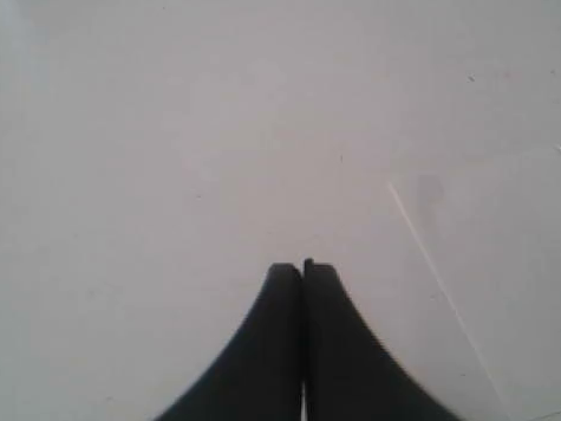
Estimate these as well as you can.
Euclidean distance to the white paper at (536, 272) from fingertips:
0.20 metres
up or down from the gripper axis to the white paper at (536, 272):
down
